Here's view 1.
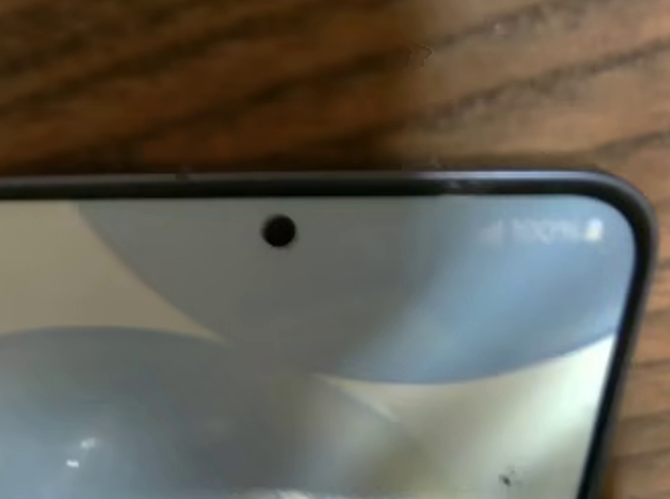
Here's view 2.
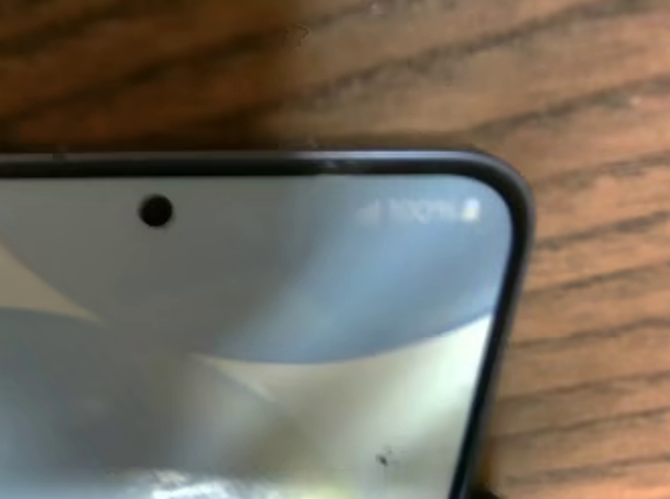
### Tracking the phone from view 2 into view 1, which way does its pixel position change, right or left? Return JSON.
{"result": "right"}

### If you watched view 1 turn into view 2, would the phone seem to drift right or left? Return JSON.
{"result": "left"}

